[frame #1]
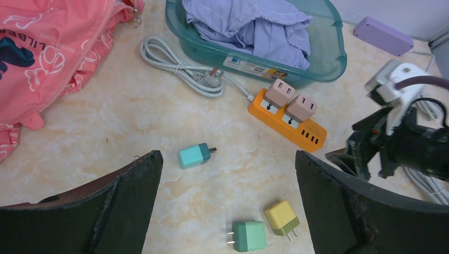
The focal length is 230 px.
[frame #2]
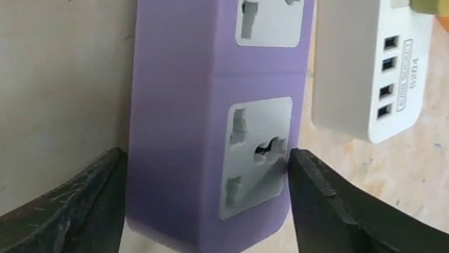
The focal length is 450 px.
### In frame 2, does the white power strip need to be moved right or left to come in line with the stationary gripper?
Left

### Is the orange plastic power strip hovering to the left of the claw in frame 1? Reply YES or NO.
NO

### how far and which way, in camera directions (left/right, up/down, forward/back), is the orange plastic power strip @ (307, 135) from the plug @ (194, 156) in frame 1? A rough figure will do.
Right by 20 cm / up by 3 cm / forward by 9 cm

